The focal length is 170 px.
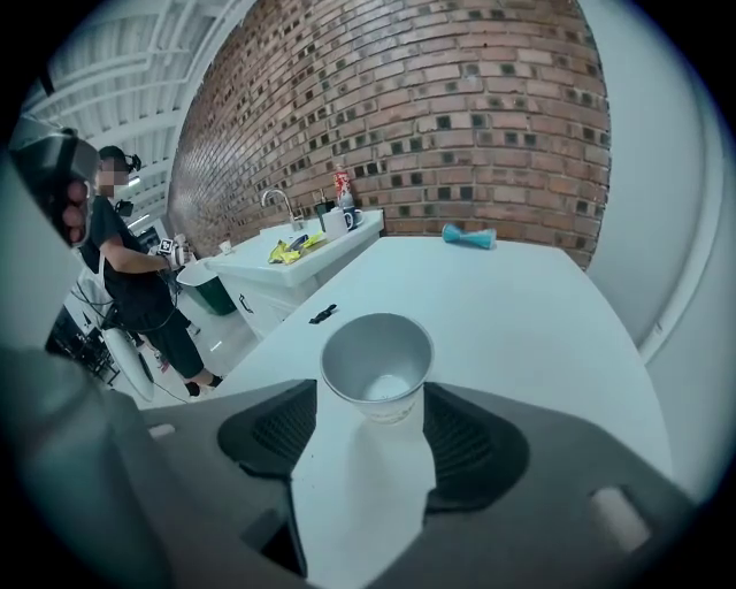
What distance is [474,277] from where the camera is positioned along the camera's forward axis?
312mm

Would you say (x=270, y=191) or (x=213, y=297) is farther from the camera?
(x=213, y=297)

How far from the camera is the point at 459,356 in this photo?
0.187m

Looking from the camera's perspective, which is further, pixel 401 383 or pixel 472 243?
pixel 472 243

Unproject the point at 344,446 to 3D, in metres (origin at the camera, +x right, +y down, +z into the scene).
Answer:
(-0.024, 0.139, 0.128)

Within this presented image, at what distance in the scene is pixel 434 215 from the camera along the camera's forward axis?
609 mm

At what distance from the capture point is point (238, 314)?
1797 millimetres

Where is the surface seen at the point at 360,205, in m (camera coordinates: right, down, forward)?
(-0.045, -0.404, 0.725)

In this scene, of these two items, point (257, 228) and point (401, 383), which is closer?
point (401, 383)

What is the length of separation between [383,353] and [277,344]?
0.186m

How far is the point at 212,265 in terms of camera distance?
728 mm

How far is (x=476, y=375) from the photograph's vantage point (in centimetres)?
16.2

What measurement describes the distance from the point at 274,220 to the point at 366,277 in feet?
3.462

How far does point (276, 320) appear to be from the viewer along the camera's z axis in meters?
0.704

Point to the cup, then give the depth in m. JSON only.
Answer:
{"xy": [378, 367], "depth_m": 0.166}

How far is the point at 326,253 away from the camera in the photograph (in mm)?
459

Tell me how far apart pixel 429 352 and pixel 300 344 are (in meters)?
0.199

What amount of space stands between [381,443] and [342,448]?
36 millimetres
